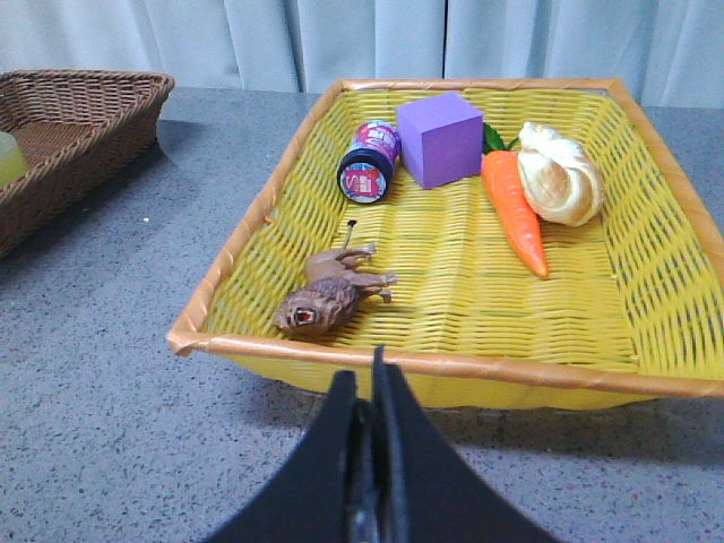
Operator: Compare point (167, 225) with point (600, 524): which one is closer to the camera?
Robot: Point (600, 524).
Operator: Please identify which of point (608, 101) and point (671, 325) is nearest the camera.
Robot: Point (671, 325).
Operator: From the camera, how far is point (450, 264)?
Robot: 16.5 inches.
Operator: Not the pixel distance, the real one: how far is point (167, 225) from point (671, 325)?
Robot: 15.7 inches.
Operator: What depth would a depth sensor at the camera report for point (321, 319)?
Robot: 13.3 inches.
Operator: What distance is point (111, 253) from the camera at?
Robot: 18.4 inches.
